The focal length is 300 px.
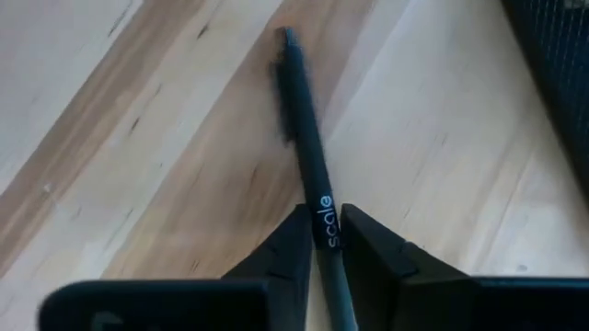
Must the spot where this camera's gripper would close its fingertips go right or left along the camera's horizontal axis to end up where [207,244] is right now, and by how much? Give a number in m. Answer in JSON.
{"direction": "left", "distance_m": 0.044}

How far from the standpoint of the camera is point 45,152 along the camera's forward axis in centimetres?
10.4

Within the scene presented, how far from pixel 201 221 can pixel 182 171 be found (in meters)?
0.019

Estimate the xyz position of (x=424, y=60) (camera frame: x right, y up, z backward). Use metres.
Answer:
(0.050, 0.043, -0.121)

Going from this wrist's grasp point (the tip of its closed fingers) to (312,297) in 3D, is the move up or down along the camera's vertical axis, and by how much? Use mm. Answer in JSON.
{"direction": "down", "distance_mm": 29}

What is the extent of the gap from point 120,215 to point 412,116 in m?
0.115

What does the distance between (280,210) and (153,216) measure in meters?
0.045

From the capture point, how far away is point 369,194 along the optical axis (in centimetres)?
11.4

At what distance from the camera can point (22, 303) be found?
10.0 cm

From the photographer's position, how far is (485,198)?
0.389 ft

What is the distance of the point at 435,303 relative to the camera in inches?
1.86

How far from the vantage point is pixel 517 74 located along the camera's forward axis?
12.4 cm

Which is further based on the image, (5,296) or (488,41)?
(488,41)

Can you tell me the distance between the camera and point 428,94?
12.0 cm

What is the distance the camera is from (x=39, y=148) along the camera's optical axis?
10.4 cm

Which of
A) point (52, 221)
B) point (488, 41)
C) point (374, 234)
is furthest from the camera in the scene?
point (488, 41)

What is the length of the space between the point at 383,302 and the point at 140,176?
90mm

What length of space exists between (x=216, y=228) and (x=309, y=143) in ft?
0.148

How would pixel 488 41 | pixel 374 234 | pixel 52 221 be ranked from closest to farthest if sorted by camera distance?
1. pixel 374 234
2. pixel 52 221
3. pixel 488 41

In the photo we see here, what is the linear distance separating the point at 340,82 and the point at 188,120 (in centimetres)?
6.0

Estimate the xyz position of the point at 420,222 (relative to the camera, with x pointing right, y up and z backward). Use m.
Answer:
(0.046, -0.022, -0.115)

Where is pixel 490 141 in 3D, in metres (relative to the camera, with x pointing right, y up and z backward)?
(0.077, 0.010, -0.121)

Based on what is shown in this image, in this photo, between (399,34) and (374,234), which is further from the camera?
(399,34)

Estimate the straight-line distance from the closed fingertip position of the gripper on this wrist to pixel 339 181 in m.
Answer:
0.014

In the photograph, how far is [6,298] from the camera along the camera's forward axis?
0.100 m

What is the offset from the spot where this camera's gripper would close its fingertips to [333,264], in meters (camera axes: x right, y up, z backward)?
(0.000, -0.015, 0.008)

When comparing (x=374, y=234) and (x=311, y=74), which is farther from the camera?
(x=311, y=74)
